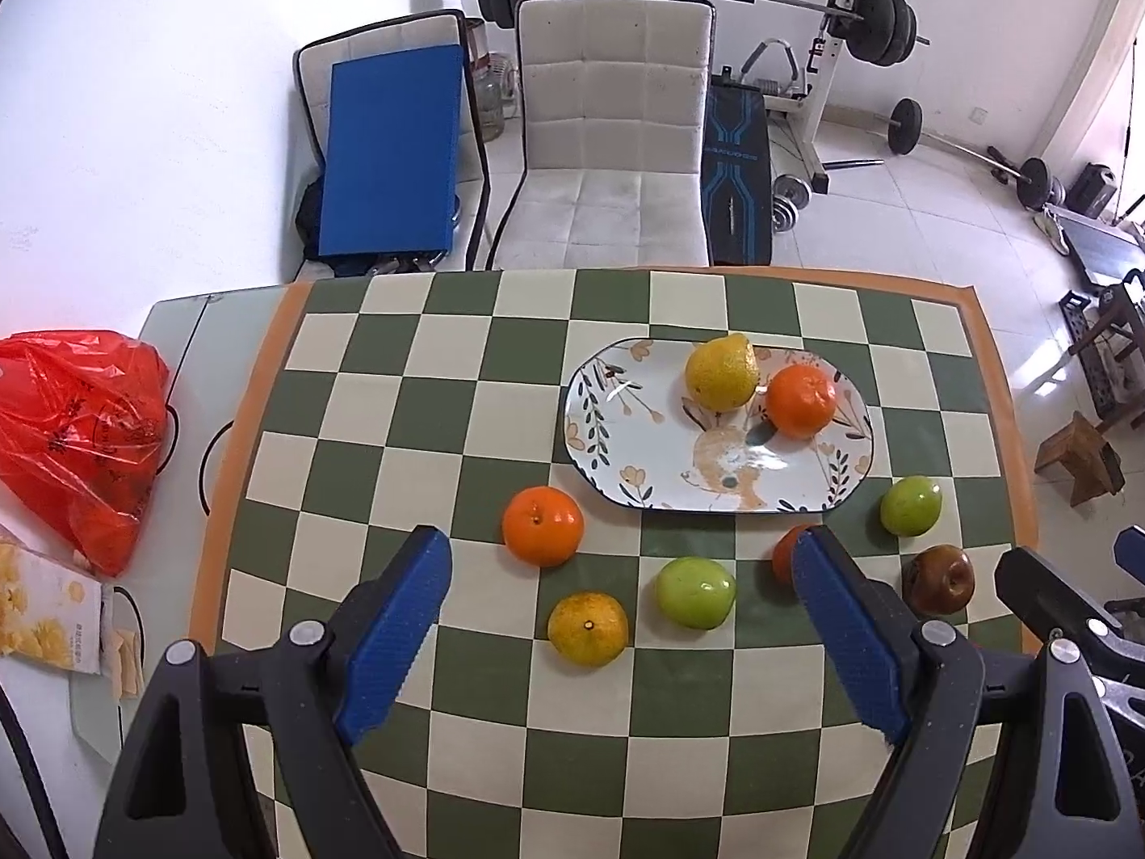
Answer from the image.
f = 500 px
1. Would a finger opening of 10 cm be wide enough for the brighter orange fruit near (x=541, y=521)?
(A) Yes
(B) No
A
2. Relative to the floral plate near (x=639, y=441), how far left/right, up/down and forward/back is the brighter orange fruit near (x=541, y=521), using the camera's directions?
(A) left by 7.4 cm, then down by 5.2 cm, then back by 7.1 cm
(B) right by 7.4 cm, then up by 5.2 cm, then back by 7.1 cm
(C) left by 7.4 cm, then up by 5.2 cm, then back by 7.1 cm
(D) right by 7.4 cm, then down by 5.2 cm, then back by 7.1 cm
A
